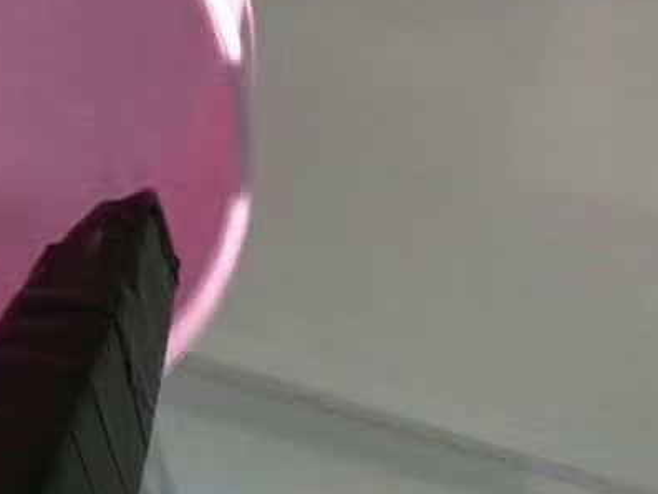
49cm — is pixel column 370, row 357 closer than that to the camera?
Yes
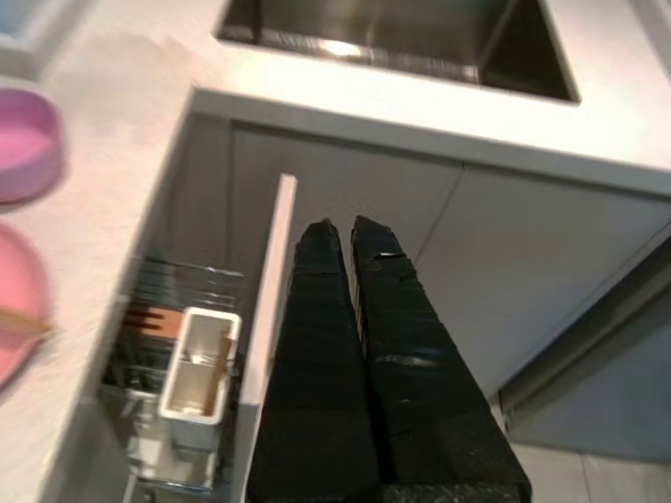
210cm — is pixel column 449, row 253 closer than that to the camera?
Yes
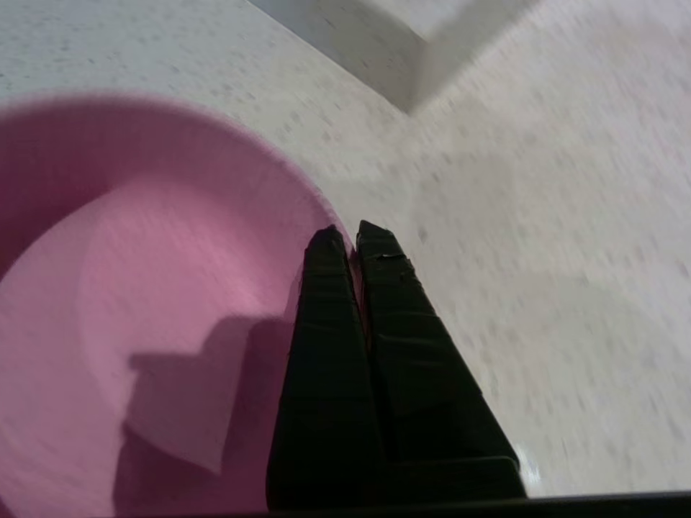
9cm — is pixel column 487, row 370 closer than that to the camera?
No
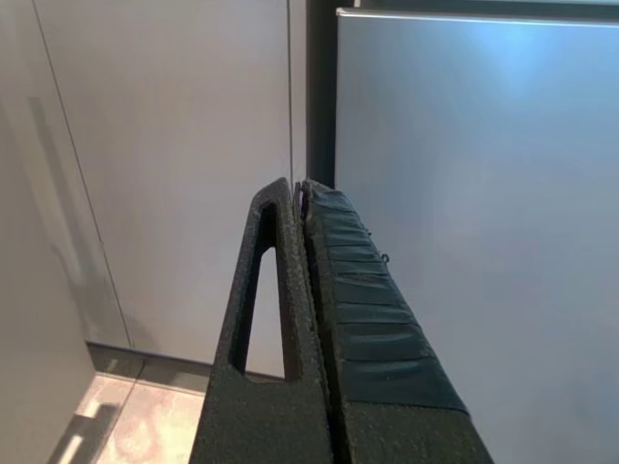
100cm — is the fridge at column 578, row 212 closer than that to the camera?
Yes
